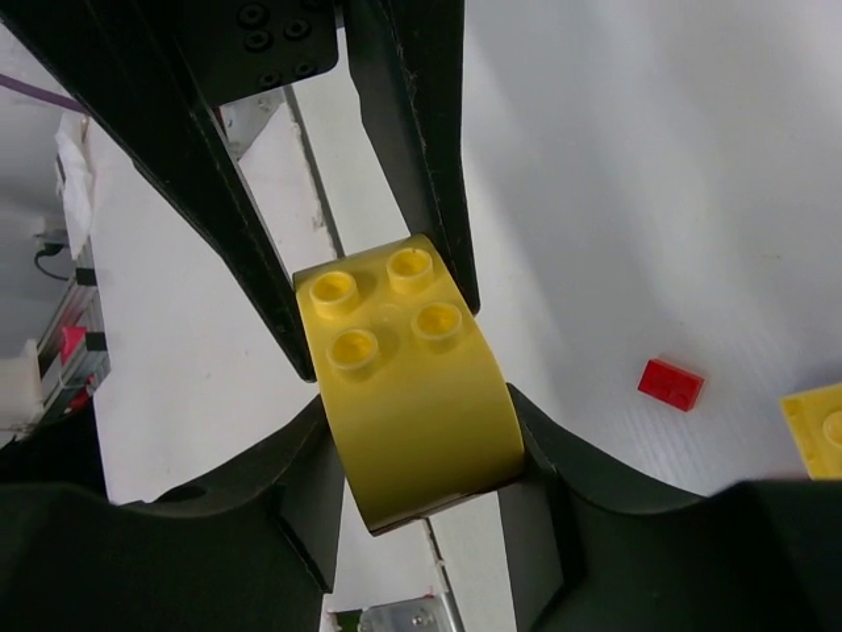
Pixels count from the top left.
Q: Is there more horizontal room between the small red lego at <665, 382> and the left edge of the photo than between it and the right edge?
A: Yes
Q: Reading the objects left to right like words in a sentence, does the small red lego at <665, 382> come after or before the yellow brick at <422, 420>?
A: After
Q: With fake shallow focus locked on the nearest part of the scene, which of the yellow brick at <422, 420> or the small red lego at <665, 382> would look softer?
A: The small red lego
